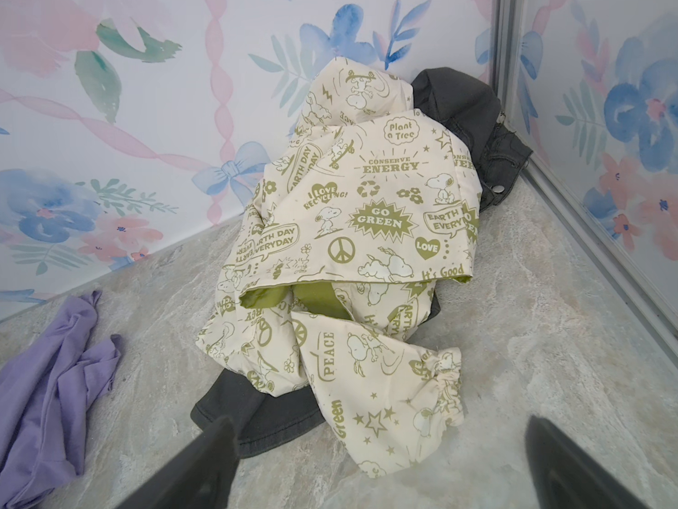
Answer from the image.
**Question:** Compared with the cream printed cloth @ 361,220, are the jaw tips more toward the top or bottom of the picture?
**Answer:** Bottom

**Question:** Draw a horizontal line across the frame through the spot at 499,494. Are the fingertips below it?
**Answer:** No

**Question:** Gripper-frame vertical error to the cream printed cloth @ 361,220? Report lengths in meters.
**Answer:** Down 0.037 m

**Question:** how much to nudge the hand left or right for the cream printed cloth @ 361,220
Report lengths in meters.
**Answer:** Left 0.022 m

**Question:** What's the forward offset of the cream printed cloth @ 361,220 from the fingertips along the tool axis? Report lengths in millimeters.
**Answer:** 285 mm

